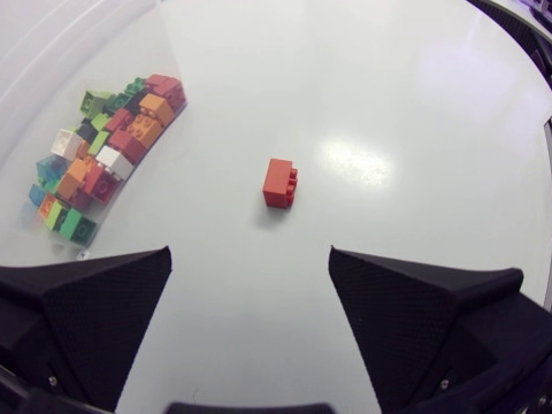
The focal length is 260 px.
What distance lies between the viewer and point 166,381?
0.588 feet

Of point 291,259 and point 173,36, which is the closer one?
point 291,259

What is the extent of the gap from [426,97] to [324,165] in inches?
7.13

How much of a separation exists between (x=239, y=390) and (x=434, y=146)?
0.306 meters

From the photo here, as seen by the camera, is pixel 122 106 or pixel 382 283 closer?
pixel 382 283

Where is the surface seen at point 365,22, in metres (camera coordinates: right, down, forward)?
(0.165, -0.312, 0.350)

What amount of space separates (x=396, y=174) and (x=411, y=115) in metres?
0.089

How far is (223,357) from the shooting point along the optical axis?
0.189m

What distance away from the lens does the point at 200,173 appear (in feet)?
0.840

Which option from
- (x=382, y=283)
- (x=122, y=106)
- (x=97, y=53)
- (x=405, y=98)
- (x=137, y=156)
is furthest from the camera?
(x=405, y=98)

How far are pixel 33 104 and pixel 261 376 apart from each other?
0.874 feet

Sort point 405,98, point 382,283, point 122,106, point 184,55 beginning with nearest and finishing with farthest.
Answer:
point 382,283 → point 122,106 → point 405,98 → point 184,55

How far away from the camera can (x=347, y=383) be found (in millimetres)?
173

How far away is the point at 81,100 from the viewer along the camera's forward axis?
6.00 inches

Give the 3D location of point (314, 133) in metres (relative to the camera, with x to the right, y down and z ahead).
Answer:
(0.041, -0.076, 0.264)

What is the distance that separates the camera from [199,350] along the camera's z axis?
191 millimetres

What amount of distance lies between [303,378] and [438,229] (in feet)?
0.586

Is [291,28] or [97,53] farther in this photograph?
[291,28]

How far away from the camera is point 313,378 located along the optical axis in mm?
177

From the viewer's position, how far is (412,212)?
22.4cm

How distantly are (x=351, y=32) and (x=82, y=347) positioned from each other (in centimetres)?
46.0

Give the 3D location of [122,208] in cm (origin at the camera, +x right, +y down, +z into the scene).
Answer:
(-16.5, 0.4, 24.7)

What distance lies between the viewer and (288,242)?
0.223 meters
